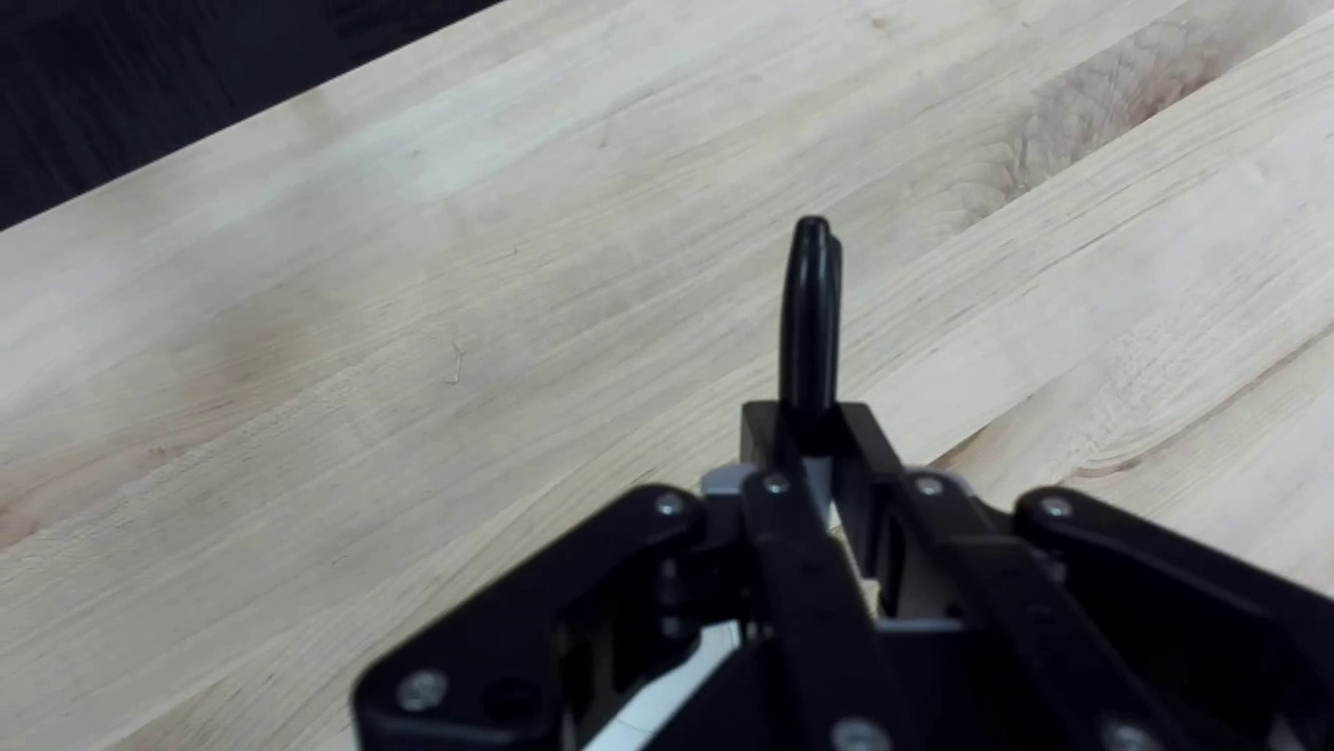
Input: Measure the marker seen at (812, 313) for me, longest side. I need it in mm.
Output: 43 mm.
Input: How wide does the marker seen at (812, 313) measure? I need it in mm.
Output: Roughly 12 mm.
Input: Can you tell how far the marker seen at (812, 313) is from the camera? I need it in mm.
Output: Roughly 159 mm.
